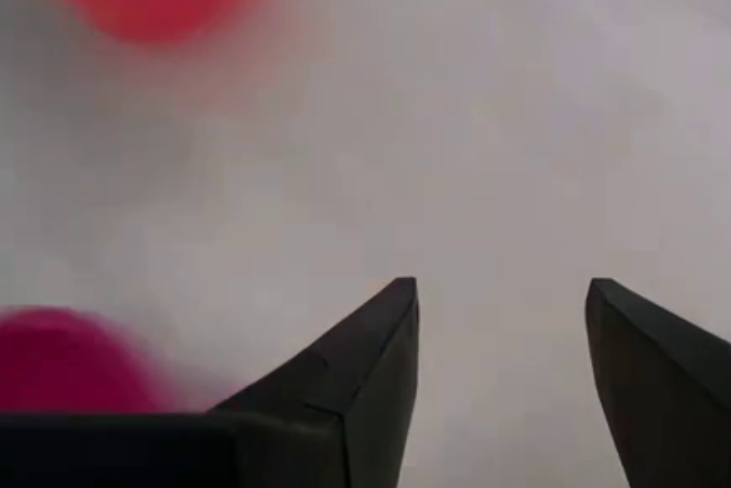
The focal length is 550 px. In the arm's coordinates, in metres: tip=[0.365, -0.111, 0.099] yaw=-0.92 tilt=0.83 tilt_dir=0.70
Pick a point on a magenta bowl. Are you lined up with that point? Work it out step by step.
Magenta bowl: at (24, 359)
Spot straight below the gripper: (490, 387)
Error right in the picture: about -0.154 m
Error up in the picture: about 0.002 m
Picture right, in the arm's axes = (cos(yaw), sin(yaw)) = (cos(-0.92), sin(-0.92)) = (0.606, -0.796)
Picture up, in the arm's axes = (-sin(yaw), cos(yaw)) = (0.796, 0.606)
Move = error right * picture right + error up * picture up = -0.154 * (0.606, -0.796) + 0.002 * (0.796, 0.606) = (-0.092, 0.124) m
Goal = tip + move = (0.365, -0.111) + (-0.092, 0.124) = (0.273, 0.013) m
Distance to move = sqrt((-0.092)^2 + 0.124^2) = 0.154 m
Lined up (within 0.02 m)? 0.154 >= 0.02, so no
